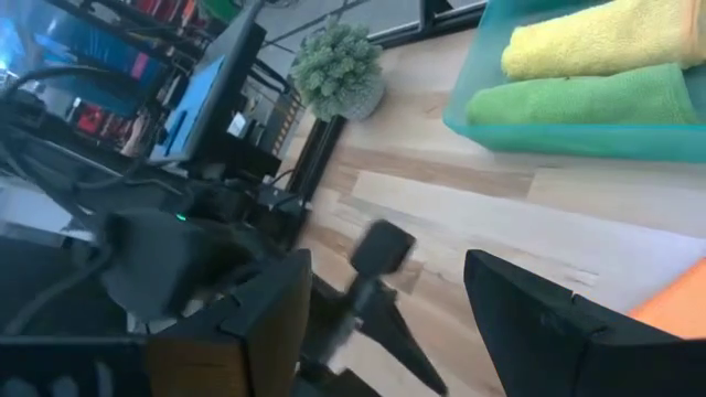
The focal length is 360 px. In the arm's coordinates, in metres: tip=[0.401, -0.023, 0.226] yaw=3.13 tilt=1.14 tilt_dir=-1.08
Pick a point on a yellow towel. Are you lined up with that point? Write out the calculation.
Yellow towel: at (626, 34)
Going straight down, the gripper lands at: (614, 354)
Offset right in the picture ≈ 0.096 m
Offset up in the picture ≈ 0.229 m
Picture right, in the arm's axes = (cos(yaw), sin(yaw)) = (cos(3.13), sin(3.13)) = (-1.000, 0.012)
Picture up, in the arm's axes = (-sin(yaw), cos(yaw)) = (-0.012, -1.000)
Move = offset right * picture right + offset up * picture up = 0.096 * (-1.000, 0.012) + 0.229 * (-0.012, -1.000) = (-0.099, -0.228) m
New position = tip + move = (0.401, -0.023) + (-0.099, -0.228) = (0.302, -0.251) m
Distance to move = sqrt((-0.099)^2 + (-0.228)^2) = 0.249 m
Lined up (within 0.02 m)? 0.249 >= 0.02, so no
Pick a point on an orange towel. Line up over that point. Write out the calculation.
Orange towel: at (673, 312)
Going straight down, the gripper lands at: (614, 354)
Offset right in the picture ≈ 0.042 m
Offset up in the picture ≈ 0.021 m
Picture right, in the arm's axes = (cos(yaw), sin(yaw)) = (cos(3.13), sin(3.13)) = (-1.000, 0.012)
Picture up, in the arm's axes = (-sin(yaw), cos(yaw)) = (-0.012, -1.000)
Move = offset right * picture right + offset up * picture up = 0.042 * (-1.000, 0.012) + 0.021 * (-0.012, -1.000) = (-0.042, -0.020) m
New position = tip + move = (0.401, -0.023) + (-0.042, -0.020) = (0.359, -0.043) m
Distance to move = sqrt((-0.042)^2 + (-0.020)^2) = 0.047 m
Lined up already (within 0.02 m)? 0.047 >= 0.02, so no
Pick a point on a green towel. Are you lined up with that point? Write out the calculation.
Green towel: at (638, 97)
Going straight down, the gripper lands at: (614, 354)
Offset right in the picture ≈ 0.081 m
Offset up in the picture ≈ 0.154 m
Picture right, in the arm's axes = (cos(yaw), sin(yaw)) = (cos(3.13), sin(3.13)) = (-1.000, 0.012)
Picture up, in the arm's axes = (-sin(yaw), cos(yaw)) = (-0.012, -1.000)
Move = offset right * picture right + offset up * picture up = 0.081 * (-1.000, 0.012) + 0.154 * (-0.012, -1.000) = (-0.083, -0.153) m
New position = tip + move = (0.401, -0.023) + (-0.083, -0.153) = (0.318, -0.176) m
Distance to move = sqrt((-0.083)^2 + (-0.153)^2) = 0.174 m
Lined up (within 0.02 m)? 0.174 >= 0.02, so no
